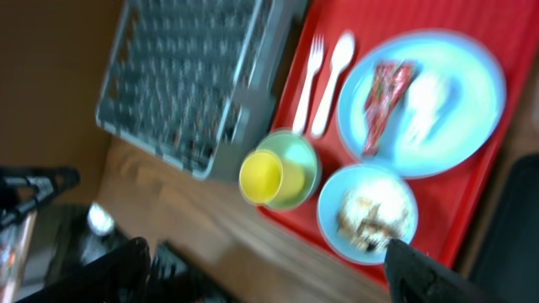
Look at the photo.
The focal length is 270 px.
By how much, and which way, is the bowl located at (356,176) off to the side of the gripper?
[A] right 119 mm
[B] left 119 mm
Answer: [A]
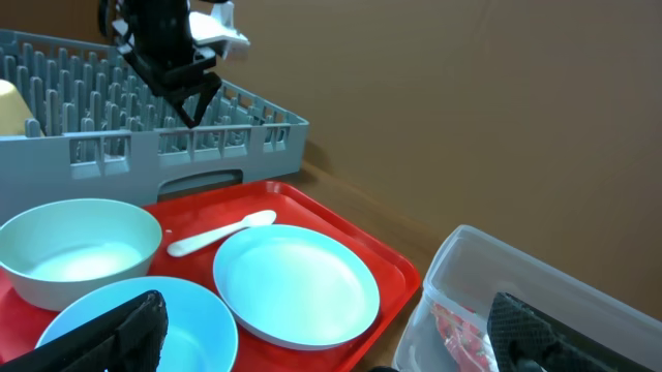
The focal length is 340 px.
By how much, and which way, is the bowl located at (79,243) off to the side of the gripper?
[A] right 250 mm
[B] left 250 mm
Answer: [B]
